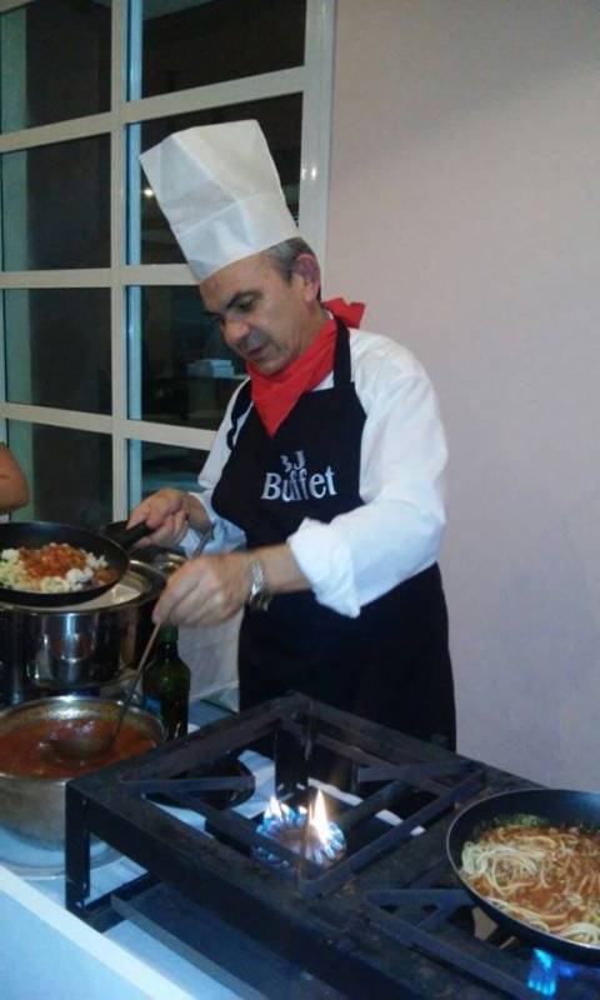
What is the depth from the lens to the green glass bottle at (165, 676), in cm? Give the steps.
Edges: (168, 626), (168, 739)
Physical size across the line of sight: about 17.2 cm
Size in pixels = 739 - 626 = 113 px
Focal length: about 810 px
Distance from the camera = focal length * physical size / size in pixels = 810 * 17.2 / 113 = 123.3 cm
